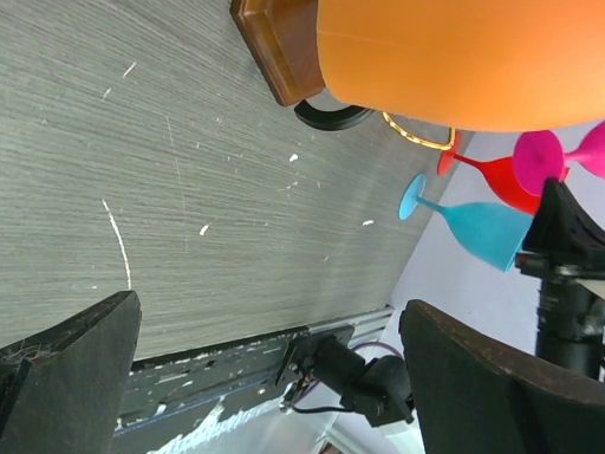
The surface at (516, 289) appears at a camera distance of 84 cm.
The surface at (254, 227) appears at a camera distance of 40 cm.
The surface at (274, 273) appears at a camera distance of 47 cm.
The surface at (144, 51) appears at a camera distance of 24 cm.
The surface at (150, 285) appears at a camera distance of 33 cm.
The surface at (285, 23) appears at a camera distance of 30 cm.
